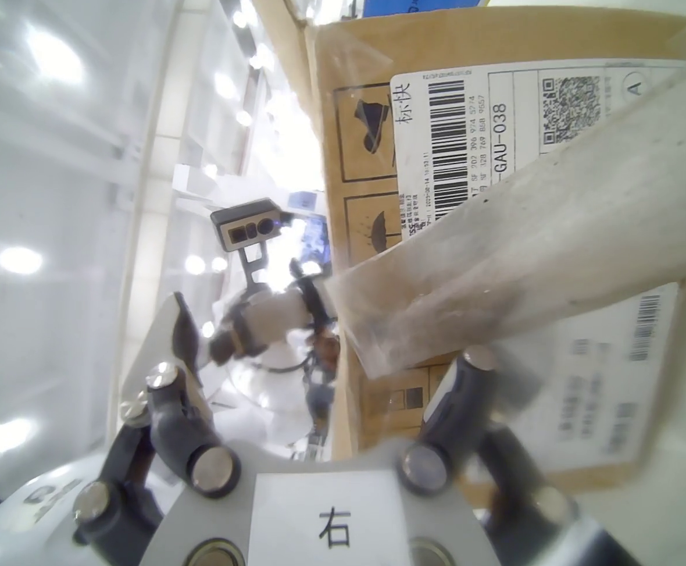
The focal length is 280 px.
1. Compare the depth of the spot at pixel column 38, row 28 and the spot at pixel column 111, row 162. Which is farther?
The spot at pixel column 111, row 162, by depth.
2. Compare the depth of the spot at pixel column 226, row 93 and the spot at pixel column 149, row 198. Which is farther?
The spot at pixel column 226, row 93, by depth.
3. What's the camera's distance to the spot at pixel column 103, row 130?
Somewhere near 369 cm.
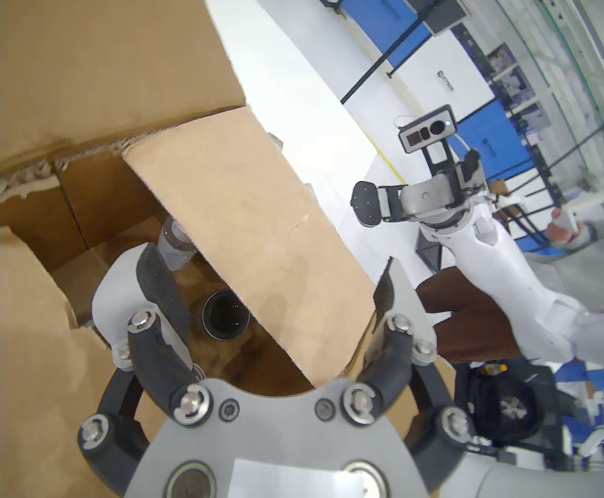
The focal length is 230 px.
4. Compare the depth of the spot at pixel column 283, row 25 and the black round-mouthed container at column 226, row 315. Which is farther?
The spot at pixel column 283, row 25, by depth.
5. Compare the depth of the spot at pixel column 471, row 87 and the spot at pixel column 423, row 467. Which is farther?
The spot at pixel column 471, row 87, by depth.
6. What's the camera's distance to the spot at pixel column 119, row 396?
Somewhere near 7 cm.
